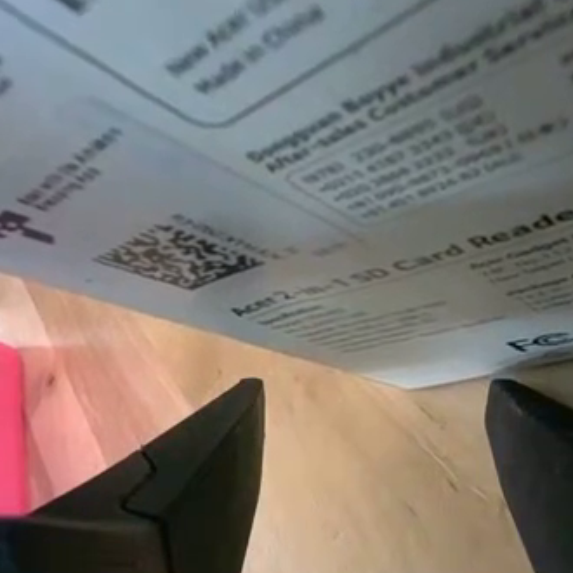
> Give the depth of the box at (433, 186) relative to the camera.
5 cm
> Seen from my wrist camera, is the box at (433, 186) above or below my line, and how far?
5 cm up
